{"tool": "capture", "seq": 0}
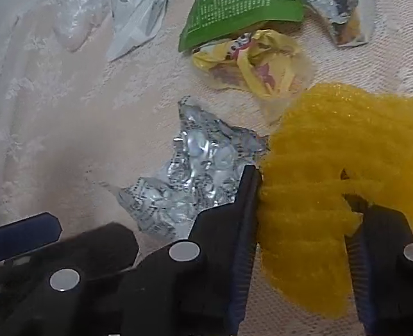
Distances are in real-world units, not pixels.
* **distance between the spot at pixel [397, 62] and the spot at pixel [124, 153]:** 20 cm.
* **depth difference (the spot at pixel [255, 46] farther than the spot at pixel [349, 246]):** 12 cm.
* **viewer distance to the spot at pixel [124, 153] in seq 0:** 30 cm.
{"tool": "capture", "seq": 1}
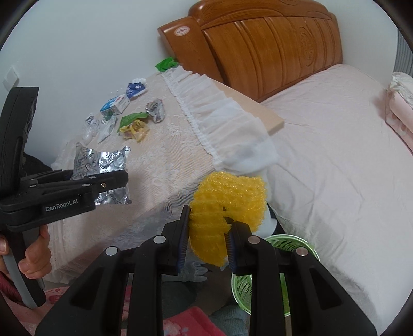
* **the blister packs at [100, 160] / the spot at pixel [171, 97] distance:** 29 cm.
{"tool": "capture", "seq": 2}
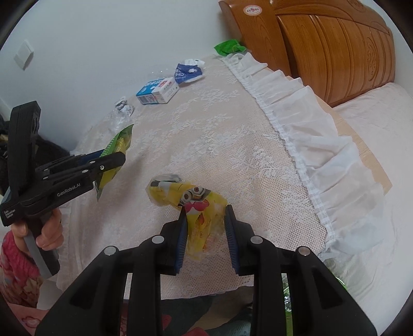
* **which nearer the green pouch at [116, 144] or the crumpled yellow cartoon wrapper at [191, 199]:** The crumpled yellow cartoon wrapper.
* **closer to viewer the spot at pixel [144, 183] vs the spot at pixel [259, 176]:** The spot at pixel [259, 176].
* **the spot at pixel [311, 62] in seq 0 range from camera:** 22 cm.
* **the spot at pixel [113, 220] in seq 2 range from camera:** 24 cm.
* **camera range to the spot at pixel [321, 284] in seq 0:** 11 cm.
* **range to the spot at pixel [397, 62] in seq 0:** 19 cm.
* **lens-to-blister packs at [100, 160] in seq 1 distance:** 17 cm.
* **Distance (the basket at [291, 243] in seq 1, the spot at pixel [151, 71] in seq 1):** 84 cm.
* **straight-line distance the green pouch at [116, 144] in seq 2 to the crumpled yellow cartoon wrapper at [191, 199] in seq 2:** 14 cm.
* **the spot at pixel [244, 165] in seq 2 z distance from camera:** 20 cm.
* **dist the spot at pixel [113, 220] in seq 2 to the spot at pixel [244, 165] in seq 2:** 24 cm.
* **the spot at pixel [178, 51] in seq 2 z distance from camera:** 41 cm.
